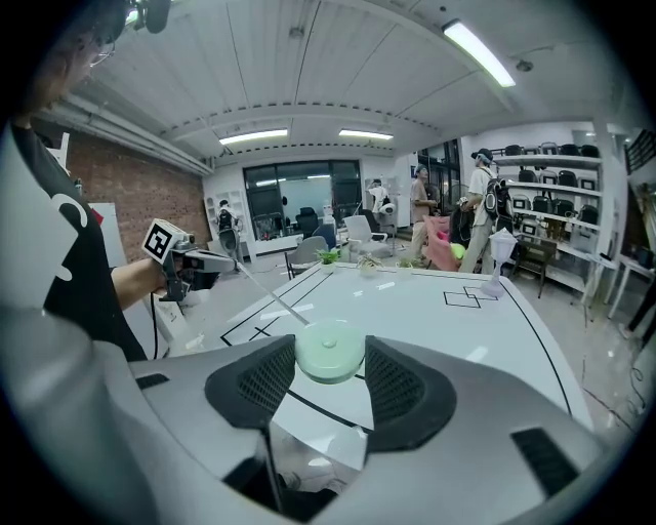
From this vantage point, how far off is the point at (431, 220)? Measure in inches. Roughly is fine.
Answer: 76
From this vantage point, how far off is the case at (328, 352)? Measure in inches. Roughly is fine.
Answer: 4
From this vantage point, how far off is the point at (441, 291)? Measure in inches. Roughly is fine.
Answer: 16
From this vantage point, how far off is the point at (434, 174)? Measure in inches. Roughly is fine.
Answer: 184
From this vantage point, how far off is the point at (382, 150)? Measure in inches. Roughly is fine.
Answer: 165
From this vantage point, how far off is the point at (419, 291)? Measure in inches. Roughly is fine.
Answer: 17
